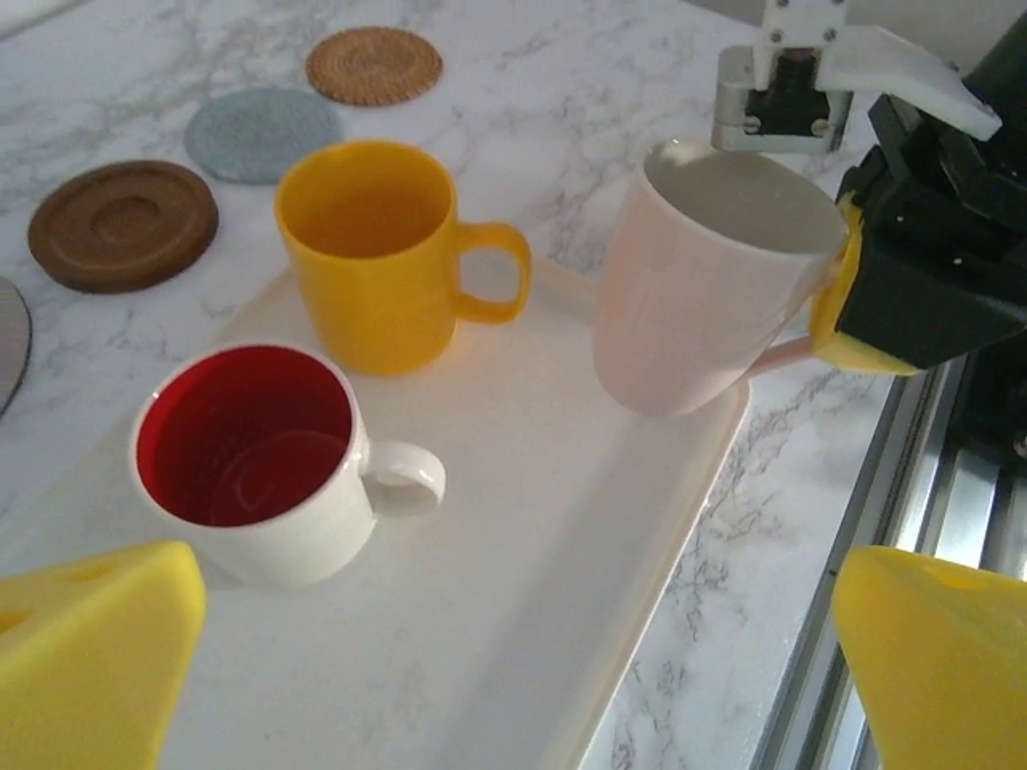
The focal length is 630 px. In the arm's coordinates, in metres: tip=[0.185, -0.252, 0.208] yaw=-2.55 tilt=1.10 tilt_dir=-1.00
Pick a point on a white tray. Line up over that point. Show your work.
White tray: pixel (530, 610)
Spot straight below the gripper: (490, 713)
Gap right in the picture ≈ 0.016 m
Gap up in the picture ≈ 0.042 m
Picture right, in the arm's axes = (cos(yaw), sin(yaw)) = (cos(-2.55), sin(-2.55)) = (-0.830, -0.558)
Picture up, in the arm's axes = (-sin(yaw), cos(yaw)) = (0.558, -0.830)
Move = gap right · picture right + gap up · picture up = 0.016 · (-0.830, -0.558) + 0.042 · (0.558, -0.830) = (0.010, -0.044) m
Goal = tip + move = (0.185, -0.252) + (0.010, -0.044) = (0.195, -0.296) m
Distance to move = √(0.010² + (-0.044)²) = 0.045 m
Lined up already (within 0.02 m)? 0.045 ≥ 0.02, so no
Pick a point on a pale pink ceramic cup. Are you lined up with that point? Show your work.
Pale pink ceramic cup: pixel (706, 289)
Spot straight below the gripper: (490, 713)
Gap right in the picture ≈ 0.069 m
Gap up in the picture ≈ 0.122 m
Picture right, in the arm's axes = (cos(yaw), sin(yaw)) = (cos(-2.55), sin(-2.55)) = (-0.830, -0.558)
Picture up, in the arm's axes = (-sin(yaw), cos(yaw)) = (0.558, -0.830)
Move = gap right · picture right + gap up · picture up = 0.069 · (-0.830, -0.558) + 0.122 · (0.558, -0.830) = (0.011, -0.140) m
Goal = tip + move = (0.185, -0.252) + (0.011, -0.140) = (0.196, -0.392) m
Distance to move = √(0.011² + (-0.140)²) = 0.140 m
Lined up (within 0.02 m)? 0.140 ≥ 0.02, so no
